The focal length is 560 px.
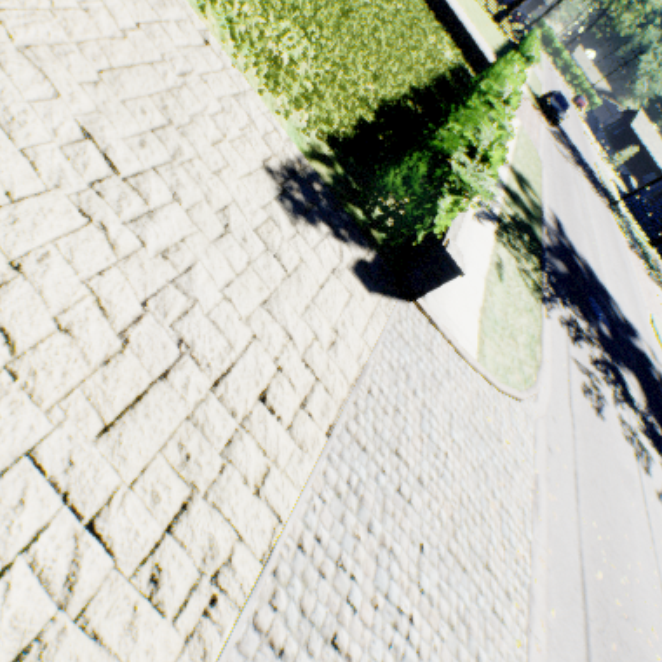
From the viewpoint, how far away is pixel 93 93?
5.08 meters

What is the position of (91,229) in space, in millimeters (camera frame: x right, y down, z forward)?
(-1976, -851, 4434)

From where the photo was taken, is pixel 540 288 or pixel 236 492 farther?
pixel 540 288

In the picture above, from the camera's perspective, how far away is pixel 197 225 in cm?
545

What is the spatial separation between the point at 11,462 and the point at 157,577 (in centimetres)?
118

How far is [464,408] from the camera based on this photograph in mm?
7995

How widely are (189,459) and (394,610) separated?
236 centimetres

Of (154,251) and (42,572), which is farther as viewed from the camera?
(154,251)

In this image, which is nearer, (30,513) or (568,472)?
(30,513)

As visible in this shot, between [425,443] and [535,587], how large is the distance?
2.27 meters

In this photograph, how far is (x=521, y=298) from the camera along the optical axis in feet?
40.8

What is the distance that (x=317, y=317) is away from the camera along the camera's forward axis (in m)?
6.37

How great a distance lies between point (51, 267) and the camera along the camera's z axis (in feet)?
13.2

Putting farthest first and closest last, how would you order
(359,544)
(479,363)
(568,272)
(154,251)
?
(568,272), (479,363), (359,544), (154,251)

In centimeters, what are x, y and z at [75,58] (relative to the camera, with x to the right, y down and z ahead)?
(-253, -270, 509)

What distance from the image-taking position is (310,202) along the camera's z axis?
24.3 feet

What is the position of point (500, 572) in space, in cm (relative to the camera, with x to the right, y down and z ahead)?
(191, 267, 691)

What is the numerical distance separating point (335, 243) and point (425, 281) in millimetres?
1498

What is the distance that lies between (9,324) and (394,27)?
52.8ft

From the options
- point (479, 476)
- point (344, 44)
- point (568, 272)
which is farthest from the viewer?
point (568, 272)

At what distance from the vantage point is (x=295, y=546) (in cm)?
475

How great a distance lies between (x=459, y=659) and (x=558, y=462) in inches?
198

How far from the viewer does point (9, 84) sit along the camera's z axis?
4.37 meters
